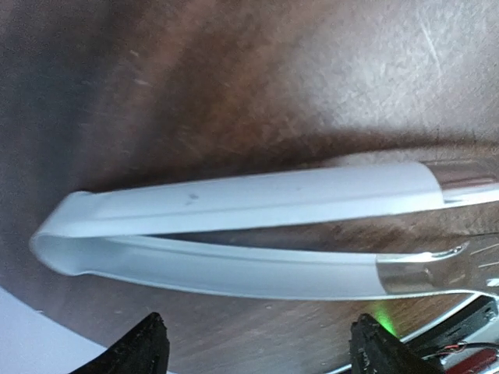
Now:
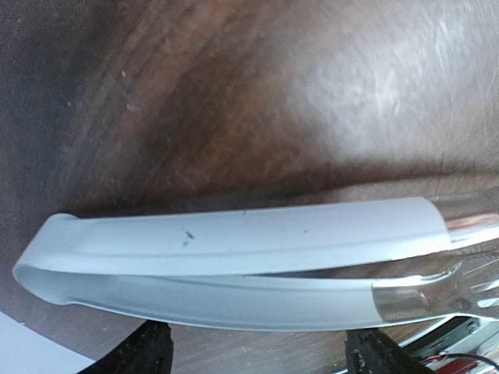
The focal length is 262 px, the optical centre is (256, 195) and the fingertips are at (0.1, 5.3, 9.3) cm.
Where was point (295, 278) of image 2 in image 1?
[299, 250]
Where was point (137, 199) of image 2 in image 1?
[147, 169]
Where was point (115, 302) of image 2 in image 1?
[127, 272]
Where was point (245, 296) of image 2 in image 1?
[252, 267]
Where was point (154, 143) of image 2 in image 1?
[162, 113]
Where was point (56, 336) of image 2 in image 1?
[71, 323]
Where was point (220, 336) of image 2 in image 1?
[231, 317]
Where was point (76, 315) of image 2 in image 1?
[91, 299]
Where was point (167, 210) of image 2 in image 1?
[174, 180]
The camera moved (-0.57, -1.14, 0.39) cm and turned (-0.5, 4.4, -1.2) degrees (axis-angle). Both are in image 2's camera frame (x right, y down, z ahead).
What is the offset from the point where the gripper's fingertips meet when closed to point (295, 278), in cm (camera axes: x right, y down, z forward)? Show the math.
In image 1: (299, 250)
Lens distortion: too large to triangulate
Estimated depth ~ 9.9 cm
Right of the camera ~ 1.5 cm
Down from the camera ~ 3.3 cm
From the fingertips = (right, down, depth) - fingertips = (1.5, 3.3, 9.9) - (0.1, 5.3, 9.3) = (1.4, -2.0, 0.6) cm
Between the fingers? maybe
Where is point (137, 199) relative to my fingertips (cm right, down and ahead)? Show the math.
In image 1: (147, 169)
Lens distortion: too large to triangulate
Estimated depth ~ 7.3 cm
Right of the camera ~ -3.6 cm
Down from the camera ~ 0.1 cm
From the fingertips = (right, down, depth) - fingertips = (-3.6, 0.1, 7.3) - (0.1, 5.3, 9.3) = (-3.7, -5.2, -2.0) cm
Between the fingers? no
